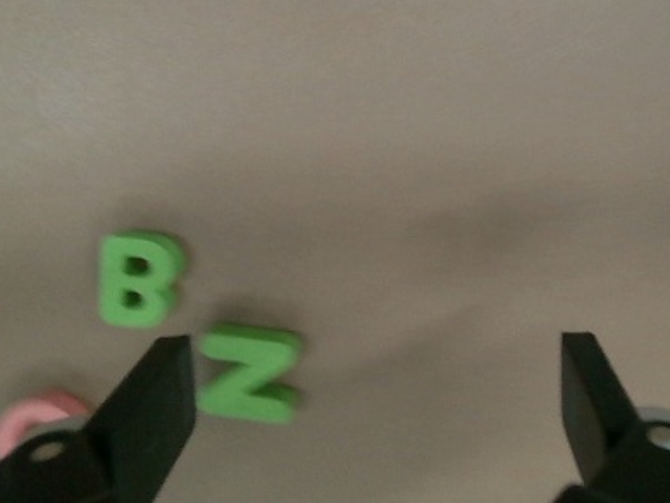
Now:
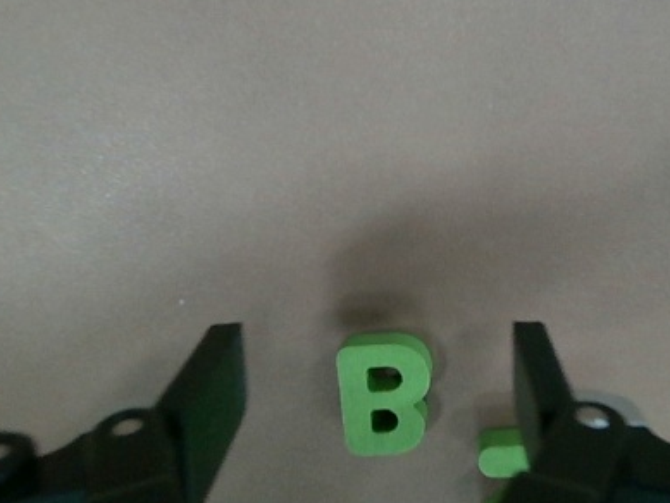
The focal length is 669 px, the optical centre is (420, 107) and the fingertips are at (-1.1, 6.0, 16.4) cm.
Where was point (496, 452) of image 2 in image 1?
[222, 339]
